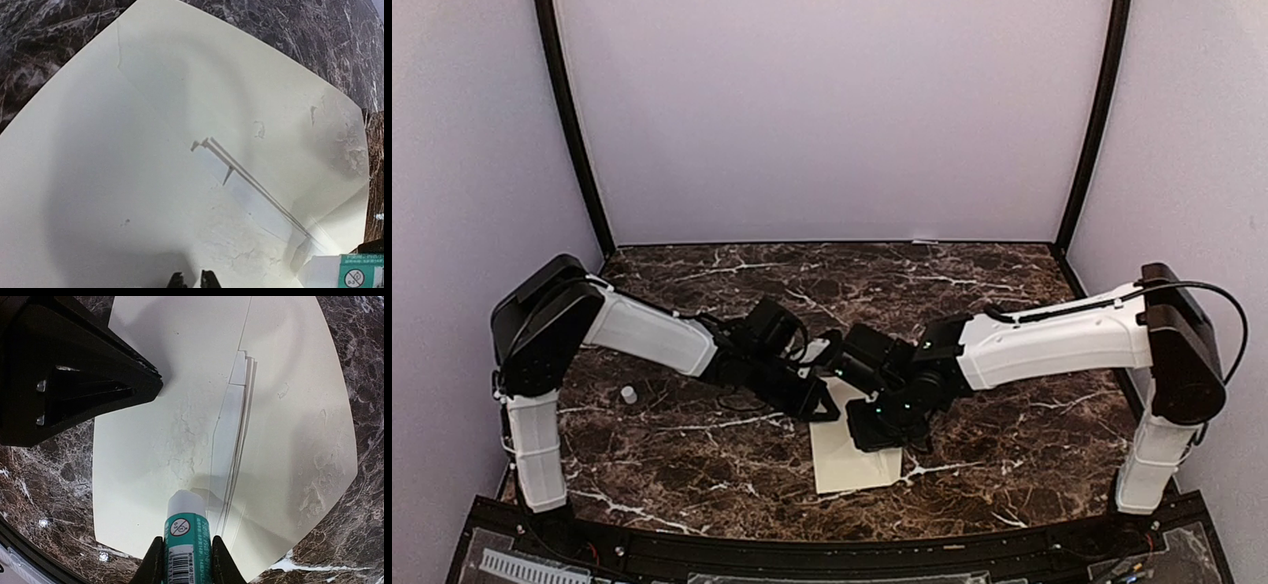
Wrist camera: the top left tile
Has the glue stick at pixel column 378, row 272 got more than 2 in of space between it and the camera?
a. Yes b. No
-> a
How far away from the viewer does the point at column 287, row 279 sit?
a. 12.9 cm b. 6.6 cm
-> a
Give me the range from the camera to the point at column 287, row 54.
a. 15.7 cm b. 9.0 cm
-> a
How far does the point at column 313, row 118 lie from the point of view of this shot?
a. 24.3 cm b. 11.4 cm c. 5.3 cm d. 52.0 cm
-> b
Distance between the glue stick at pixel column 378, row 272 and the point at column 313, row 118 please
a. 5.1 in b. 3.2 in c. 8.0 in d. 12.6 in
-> b
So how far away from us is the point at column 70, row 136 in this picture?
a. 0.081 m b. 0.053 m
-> a
